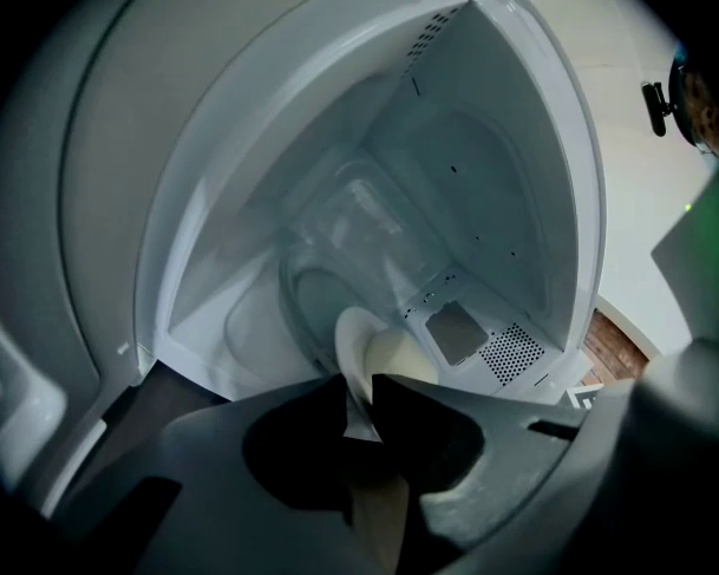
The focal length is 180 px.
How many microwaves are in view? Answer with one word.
One
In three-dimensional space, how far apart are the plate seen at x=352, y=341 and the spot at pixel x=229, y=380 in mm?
Estimated: 79 mm.
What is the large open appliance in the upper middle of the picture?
A microwave oven
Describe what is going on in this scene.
A gripper is holding a white dish with a pale, rounded item on it at the opening of a microwave. The microwave's door is open, showing its pale, boxy inside with a patch of small holes in one wall. Some light-coloured surfaces and a bit of wood-look flooring are visible off to the right.
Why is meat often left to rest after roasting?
So it keeps its juices
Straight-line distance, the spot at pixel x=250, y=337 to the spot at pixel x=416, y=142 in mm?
About 216 mm.
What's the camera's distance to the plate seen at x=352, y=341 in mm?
120 mm.
